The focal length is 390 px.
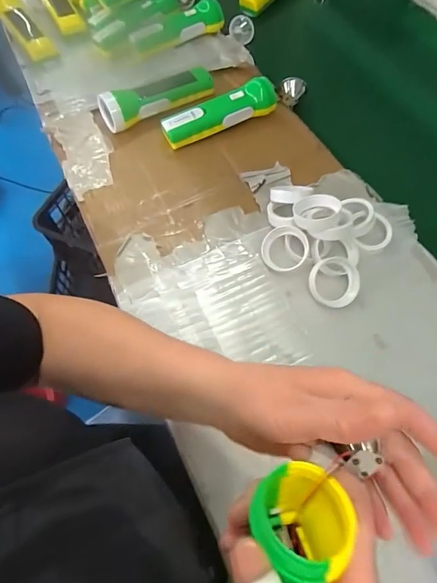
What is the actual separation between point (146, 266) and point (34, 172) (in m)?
1.702

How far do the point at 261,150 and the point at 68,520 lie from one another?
1.499 ft

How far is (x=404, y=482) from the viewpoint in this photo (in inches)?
9.61

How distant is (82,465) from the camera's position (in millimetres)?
227

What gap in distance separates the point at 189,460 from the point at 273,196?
294 mm

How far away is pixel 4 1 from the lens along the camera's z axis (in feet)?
2.044

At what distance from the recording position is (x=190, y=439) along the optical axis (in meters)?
0.364

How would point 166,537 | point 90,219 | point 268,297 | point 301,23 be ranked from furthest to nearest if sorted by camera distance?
point 301,23
point 90,219
point 268,297
point 166,537

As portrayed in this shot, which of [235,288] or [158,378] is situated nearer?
[158,378]

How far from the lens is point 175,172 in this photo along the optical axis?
510mm

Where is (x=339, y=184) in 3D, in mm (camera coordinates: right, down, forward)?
(162, -145, 493)

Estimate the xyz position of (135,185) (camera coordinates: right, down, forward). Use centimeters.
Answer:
(-10.6, -14.1, 49.7)

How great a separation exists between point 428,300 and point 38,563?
403 millimetres

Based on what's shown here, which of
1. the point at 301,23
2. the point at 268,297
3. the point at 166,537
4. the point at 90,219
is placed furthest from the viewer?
the point at 301,23

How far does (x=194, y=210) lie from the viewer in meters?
0.484

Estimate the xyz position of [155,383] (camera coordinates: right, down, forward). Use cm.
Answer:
(-4.4, 6.3, 28.8)

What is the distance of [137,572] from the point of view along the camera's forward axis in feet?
0.736

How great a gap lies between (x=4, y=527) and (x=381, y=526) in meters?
0.203

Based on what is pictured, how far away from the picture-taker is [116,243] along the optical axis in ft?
1.519

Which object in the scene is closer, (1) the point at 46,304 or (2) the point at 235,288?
(1) the point at 46,304

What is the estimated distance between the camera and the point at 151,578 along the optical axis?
0.757ft

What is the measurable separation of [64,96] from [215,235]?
0.337 m
